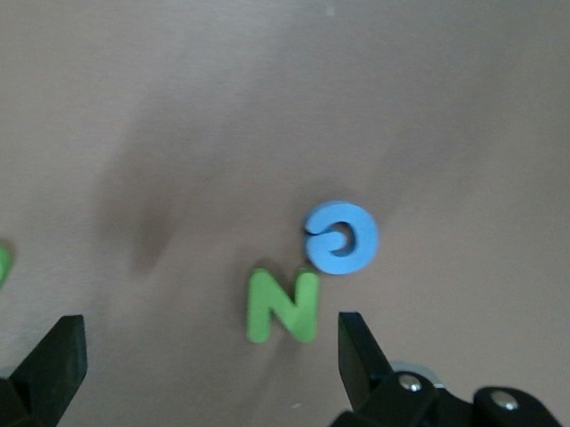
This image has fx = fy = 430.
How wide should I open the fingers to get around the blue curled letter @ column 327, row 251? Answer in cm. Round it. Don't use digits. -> three centimetres
